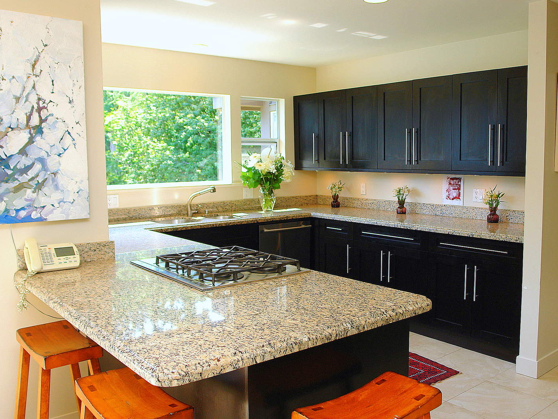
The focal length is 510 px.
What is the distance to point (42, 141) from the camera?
2382 mm

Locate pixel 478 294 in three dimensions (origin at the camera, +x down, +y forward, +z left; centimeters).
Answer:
(60, 356, -141)

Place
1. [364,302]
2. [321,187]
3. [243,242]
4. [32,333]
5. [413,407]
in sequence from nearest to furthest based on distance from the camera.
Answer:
[413,407] → [364,302] → [32,333] → [243,242] → [321,187]

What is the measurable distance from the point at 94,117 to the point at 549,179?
2.68m

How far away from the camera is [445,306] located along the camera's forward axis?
3804 mm

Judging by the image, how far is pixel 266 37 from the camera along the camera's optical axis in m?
4.01

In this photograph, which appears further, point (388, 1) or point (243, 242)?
point (243, 242)

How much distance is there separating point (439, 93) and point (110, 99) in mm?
2710

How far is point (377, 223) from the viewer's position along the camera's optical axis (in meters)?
4.17

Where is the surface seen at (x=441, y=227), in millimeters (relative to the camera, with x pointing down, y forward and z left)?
(132, 3698, -1189)

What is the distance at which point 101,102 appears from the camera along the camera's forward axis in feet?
8.45

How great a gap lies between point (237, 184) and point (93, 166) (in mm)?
2530

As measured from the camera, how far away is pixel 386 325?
6.25ft

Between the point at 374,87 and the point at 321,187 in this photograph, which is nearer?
the point at 374,87

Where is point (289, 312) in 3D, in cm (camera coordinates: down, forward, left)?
(34, 169, -4)

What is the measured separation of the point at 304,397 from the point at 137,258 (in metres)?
1.31

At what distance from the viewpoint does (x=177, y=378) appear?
4.02ft

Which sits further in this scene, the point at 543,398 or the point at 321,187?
the point at 321,187

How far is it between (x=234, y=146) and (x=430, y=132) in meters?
1.90

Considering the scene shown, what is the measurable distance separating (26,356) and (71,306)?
0.56 meters

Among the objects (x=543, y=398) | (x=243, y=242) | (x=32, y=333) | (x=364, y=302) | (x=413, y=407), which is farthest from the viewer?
(x=243, y=242)

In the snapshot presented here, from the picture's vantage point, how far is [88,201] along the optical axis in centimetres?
256

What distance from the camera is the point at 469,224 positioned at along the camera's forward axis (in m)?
3.84
